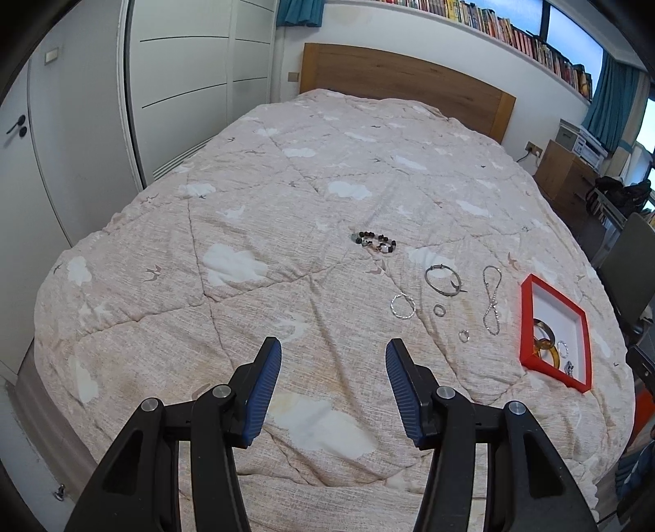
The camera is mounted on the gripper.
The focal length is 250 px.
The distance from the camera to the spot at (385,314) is 354 mm.
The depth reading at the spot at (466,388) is 290 mm.
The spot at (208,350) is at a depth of 282 mm.
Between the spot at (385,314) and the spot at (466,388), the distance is 161 mm.
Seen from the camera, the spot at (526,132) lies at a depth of 1286 mm.
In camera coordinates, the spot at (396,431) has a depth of 251 mm.
